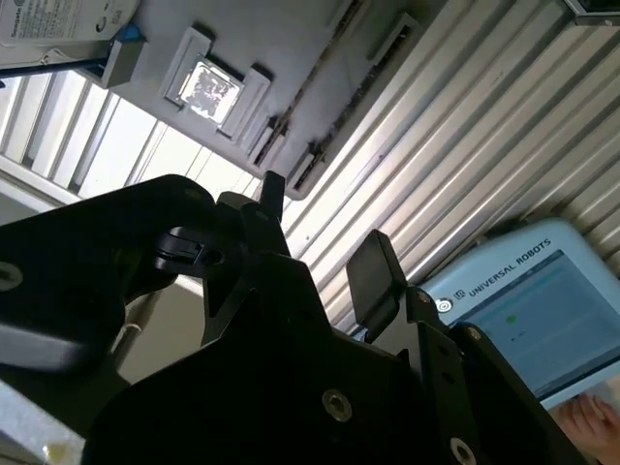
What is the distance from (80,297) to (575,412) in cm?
96.6

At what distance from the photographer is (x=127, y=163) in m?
0.32

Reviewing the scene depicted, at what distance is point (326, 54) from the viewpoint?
26.9 cm

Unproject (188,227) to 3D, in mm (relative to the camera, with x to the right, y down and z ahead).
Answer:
(-30, -1, 94)

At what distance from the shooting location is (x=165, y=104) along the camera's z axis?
28.3 cm

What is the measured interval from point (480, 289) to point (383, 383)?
29.7 cm

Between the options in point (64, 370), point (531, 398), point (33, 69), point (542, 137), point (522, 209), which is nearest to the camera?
point (64, 370)

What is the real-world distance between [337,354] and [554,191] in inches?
13.06

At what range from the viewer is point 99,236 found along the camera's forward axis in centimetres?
7.8

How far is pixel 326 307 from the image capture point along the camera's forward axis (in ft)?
1.29

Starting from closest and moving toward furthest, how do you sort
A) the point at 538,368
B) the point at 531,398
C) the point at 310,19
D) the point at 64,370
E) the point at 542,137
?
the point at 64,370 < the point at 531,398 < the point at 310,19 < the point at 542,137 < the point at 538,368

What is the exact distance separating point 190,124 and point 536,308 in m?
0.34

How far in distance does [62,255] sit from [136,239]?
0.050 ft

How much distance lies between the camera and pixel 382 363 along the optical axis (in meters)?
0.08

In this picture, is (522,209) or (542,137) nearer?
(542,137)

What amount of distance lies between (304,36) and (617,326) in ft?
1.26

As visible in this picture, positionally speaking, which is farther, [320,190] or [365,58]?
[320,190]

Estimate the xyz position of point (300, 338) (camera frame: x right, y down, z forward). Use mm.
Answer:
(-2, 21, 74)

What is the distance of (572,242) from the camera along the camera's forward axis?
31.5 centimetres

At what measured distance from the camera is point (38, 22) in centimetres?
17.5

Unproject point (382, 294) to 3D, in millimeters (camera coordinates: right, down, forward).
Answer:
(24, 21, 125)

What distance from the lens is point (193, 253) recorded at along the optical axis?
9.7 centimetres

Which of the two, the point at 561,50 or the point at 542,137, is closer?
the point at 561,50
